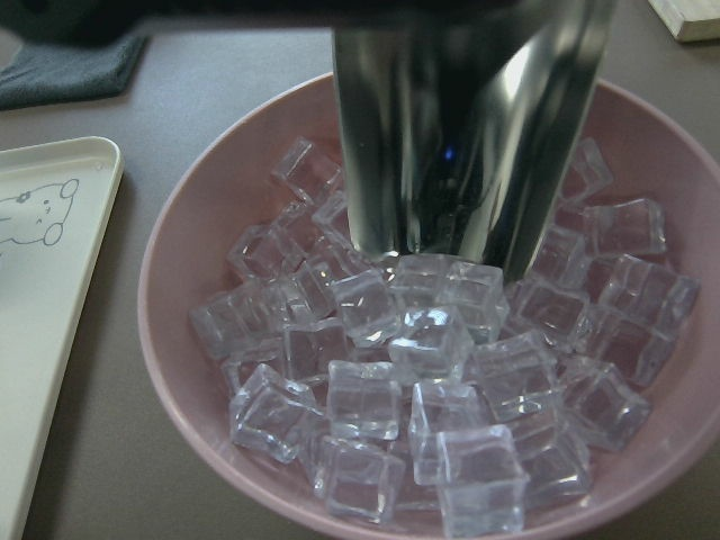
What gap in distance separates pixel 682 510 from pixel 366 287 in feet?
0.499

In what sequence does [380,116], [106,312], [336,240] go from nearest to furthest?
[380,116]
[336,240]
[106,312]

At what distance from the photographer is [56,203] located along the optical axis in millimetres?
360

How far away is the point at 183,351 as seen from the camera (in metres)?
0.194

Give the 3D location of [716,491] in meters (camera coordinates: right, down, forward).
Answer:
(0.141, 0.087, 0.207)

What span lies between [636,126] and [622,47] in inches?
8.47

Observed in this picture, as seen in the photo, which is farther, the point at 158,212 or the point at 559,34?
the point at 158,212

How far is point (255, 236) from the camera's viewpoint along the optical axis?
0.233m

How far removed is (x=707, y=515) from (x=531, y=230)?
5.20 inches

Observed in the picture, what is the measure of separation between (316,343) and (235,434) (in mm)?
44

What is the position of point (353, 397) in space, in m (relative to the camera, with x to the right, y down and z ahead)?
(-0.002, 0.041, 0.173)

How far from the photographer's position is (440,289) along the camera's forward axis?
0.187 metres

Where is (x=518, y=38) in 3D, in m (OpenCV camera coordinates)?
(0.046, -0.068, 0.151)

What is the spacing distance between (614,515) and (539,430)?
0.037 m

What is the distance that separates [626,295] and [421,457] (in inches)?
3.79

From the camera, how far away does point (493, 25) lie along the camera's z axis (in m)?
0.148

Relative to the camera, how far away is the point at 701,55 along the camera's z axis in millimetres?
357

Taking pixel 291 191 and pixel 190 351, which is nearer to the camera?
pixel 190 351

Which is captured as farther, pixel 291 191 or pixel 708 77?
pixel 708 77

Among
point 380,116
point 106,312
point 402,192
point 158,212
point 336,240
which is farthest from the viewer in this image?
point 158,212

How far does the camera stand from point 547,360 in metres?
0.174

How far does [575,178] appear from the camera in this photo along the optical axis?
21.5 centimetres

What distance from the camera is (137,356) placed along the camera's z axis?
0.281 m
